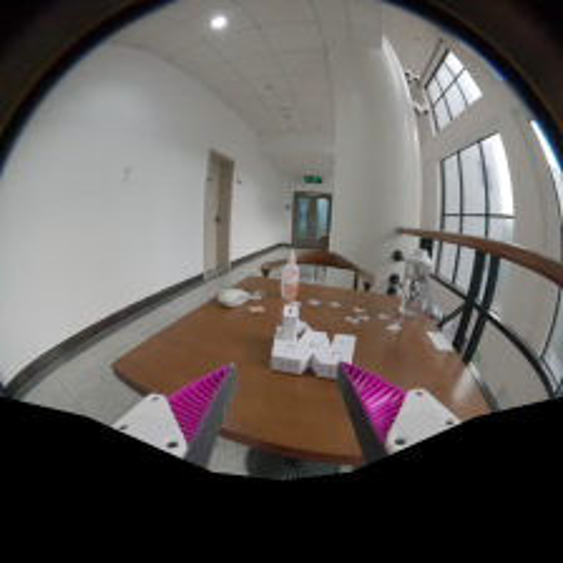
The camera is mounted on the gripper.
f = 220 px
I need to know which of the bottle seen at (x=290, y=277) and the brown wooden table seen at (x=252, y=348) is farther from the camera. The bottle.
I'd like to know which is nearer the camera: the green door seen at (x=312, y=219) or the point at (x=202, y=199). The point at (x=202, y=199).
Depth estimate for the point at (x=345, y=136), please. About 1.60 m.
